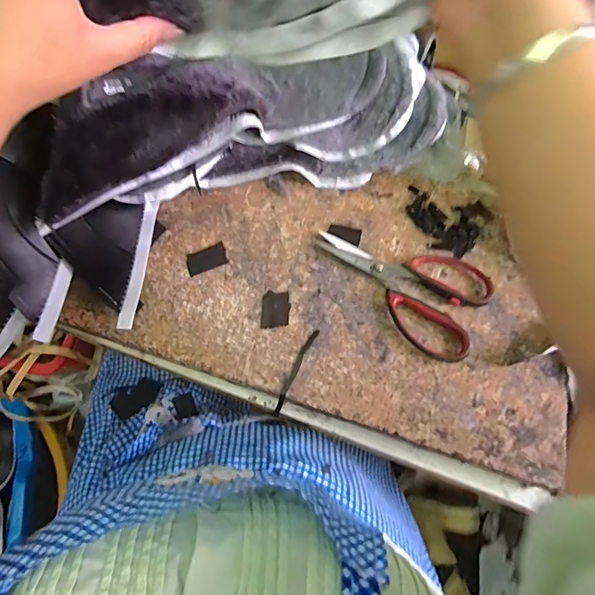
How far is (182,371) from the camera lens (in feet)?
1.523

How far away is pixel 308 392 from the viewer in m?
0.432

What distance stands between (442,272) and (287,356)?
19.5 centimetres

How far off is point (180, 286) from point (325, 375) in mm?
180

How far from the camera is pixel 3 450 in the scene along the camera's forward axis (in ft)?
2.785

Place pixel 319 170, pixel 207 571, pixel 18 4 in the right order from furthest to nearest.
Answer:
pixel 319 170
pixel 207 571
pixel 18 4

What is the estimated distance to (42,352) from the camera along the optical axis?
684mm

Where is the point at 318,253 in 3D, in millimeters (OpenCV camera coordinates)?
(23, -52, 485)

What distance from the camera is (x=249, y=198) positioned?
0.497 meters

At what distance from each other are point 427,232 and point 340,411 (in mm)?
223

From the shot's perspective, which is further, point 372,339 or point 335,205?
point 335,205

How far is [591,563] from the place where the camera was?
7.37 inches

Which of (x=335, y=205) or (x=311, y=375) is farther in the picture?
(x=335, y=205)

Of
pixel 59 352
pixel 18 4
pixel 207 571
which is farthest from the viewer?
pixel 59 352

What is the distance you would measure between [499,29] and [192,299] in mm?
352

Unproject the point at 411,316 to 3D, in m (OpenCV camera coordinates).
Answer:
(0.118, 0.017, 0.469)

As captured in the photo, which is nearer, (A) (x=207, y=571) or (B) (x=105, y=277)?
(A) (x=207, y=571)

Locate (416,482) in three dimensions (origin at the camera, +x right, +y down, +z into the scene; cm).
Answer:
(27.2, 42.3, 108.5)

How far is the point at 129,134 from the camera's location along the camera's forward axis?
0.405 meters

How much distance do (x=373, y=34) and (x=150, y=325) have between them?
335 millimetres

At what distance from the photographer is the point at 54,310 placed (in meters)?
0.428

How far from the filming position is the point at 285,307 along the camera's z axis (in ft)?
1.499

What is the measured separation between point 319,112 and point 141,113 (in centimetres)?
19.5
